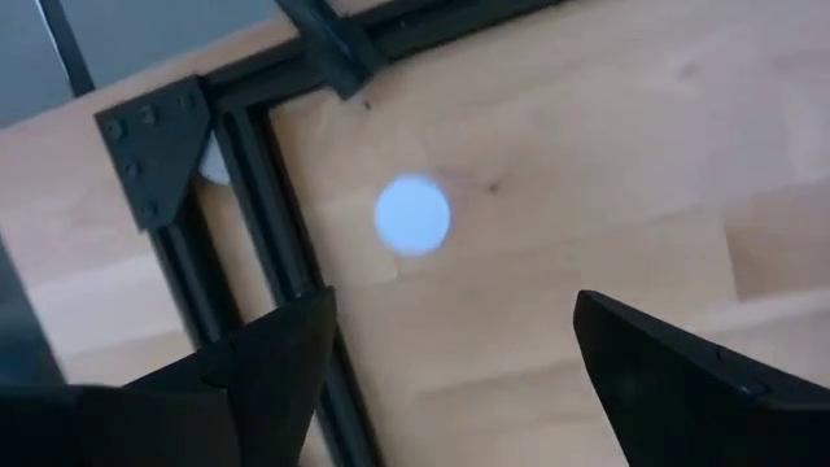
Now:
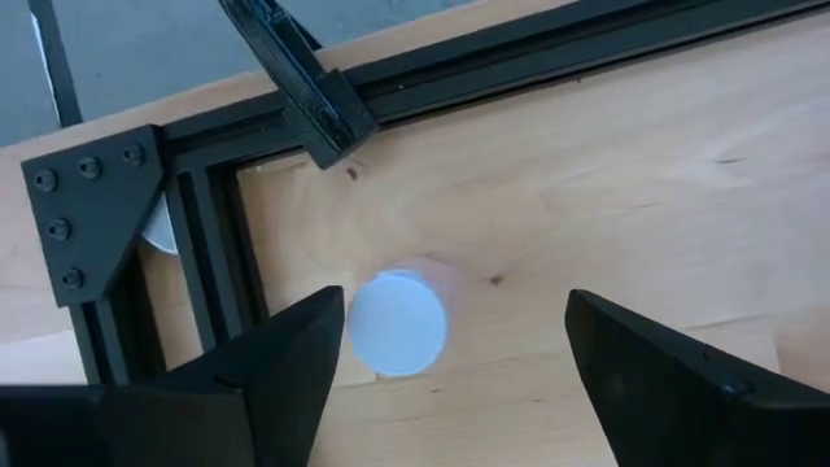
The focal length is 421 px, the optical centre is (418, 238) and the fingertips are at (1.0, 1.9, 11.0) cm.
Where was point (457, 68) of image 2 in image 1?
[450, 5]
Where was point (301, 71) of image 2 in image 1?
[318, 17]
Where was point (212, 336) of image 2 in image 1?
[265, 247]
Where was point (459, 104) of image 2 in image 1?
[454, 37]
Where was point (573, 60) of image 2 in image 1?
out of view
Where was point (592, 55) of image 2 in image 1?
out of view
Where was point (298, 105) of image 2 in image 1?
[318, 47]
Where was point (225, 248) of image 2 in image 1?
[268, 174]
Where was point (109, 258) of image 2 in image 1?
[175, 190]
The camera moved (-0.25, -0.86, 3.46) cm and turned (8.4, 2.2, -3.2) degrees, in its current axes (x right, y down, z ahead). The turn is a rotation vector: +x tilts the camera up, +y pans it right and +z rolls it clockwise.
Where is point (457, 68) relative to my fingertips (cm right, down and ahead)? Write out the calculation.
In image 1: (450, 5)
Lens distortion: small
Corrected for the turn = (450, 5) rotated by (-8.4, -2.2, 3.2) degrees = (443, 82)
Shift in x = 443 − 457 = -14 px
Pixels from centre = 443 − 418 = 25 px
Depth = (focal length × move right − pixels from centre × move ahead) / shift = (421 × (-0.25) − 25 × 3.46) / (-14) = (-105.25 − 86.5) / (-14) = -191.75 / (-14) = 13.7 cm
Right of the camera = (x − centre x) × depth / focal length = (457 − 418) × 13.7 / 421 = 1.3 cm
Down from the camera = (y − centre y) × depth / focal length = (68 − 238) × 13.7 / 421 = -5.5 cm
From the fingertips = (right, down, depth) − fingertips = (1.3, -5.5, 13.7) − (1.0, 1.9, 11.0) = (0.3, -7.4, 2.7) cm
Between the fingers? no
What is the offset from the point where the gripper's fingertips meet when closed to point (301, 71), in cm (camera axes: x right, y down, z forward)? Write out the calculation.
In image 1: (318, 17)
Lens distortion: small
Corrected for the turn = (318, 17) rotated by (-8.4, -2.2, 3.2) degrees = (318, 84)
Shift in x = 318 − 301 = 17 px
Pixels from centre = 318 − 418 = -100 px
Depth = (focal length × move right − pixels from centre × move ahead) / shift = (421 × (-0.25) − (-100) × 3.46) / 17 = (-105.25 − (-346)) / 17 = 240.75 / 17 = 14.2 cm
Right of the camera = (x − centre x) × depth / focal length = (301 − 418) × 14.2 / 421 = -3.9 cm
Down from the camera = (y − centre y) × depth / focal length = (71 − 238) × 14.2 / 421 = -5.6 cm
From the fingertips = (right, down, depth) − fingertips = (-3.9, -5.6, 14.2) − (1.0, 1.9, 11.0) = (-4.9, -7.5, 3.2) cm
Between the fingers? no
